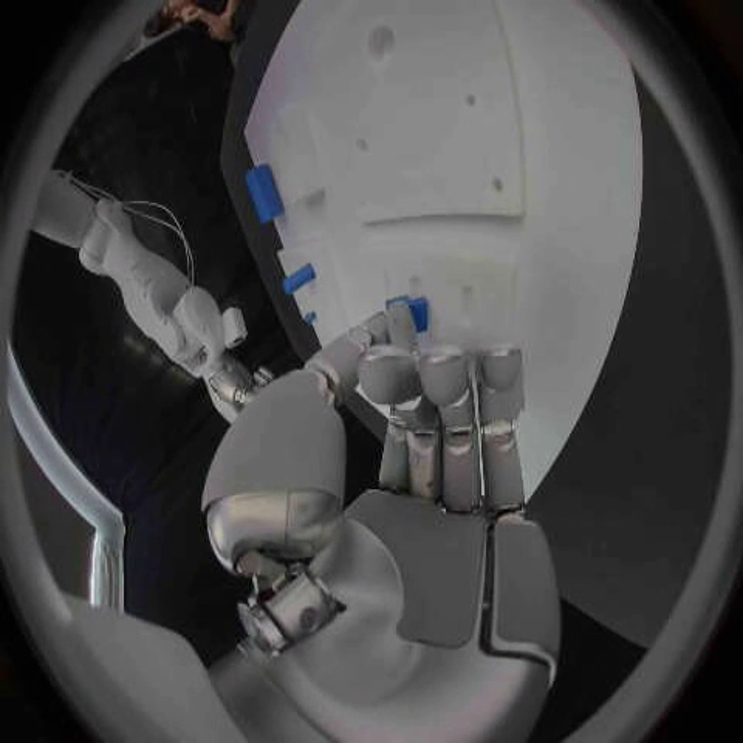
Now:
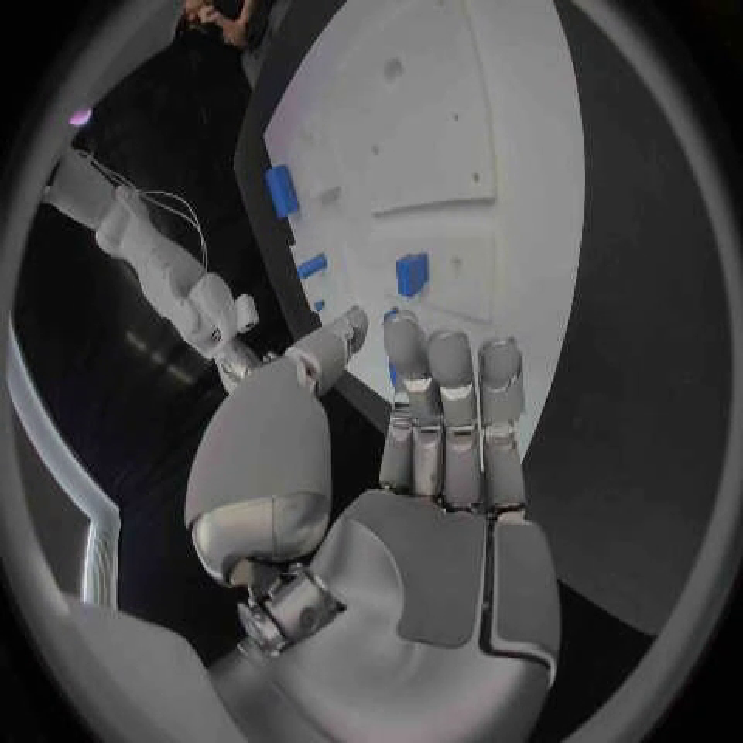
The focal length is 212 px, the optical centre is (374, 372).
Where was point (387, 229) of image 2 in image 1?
[382, 241]
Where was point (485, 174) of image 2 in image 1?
[511, 182]
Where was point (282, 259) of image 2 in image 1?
[270, 267]
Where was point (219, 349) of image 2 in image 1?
[206, 367]
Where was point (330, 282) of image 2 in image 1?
[320, 294]
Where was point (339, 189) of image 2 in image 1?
[325, 191]
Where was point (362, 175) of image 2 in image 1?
[351, 175]
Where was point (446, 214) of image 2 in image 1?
[457, 227]
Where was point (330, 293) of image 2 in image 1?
[321, 305]
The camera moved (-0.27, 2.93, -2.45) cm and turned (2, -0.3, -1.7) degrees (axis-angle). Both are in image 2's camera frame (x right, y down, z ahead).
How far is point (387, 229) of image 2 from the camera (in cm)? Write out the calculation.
Match in image 1: (382, 241)
Lens distortion: too large to triangulate
Estimated depth ≈ 17.2 cm
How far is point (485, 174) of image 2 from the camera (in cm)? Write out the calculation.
Match in image 1: (511, 182)
Lens distortion: too large to triangulate
Estimated depth ≈ 8.9 cm
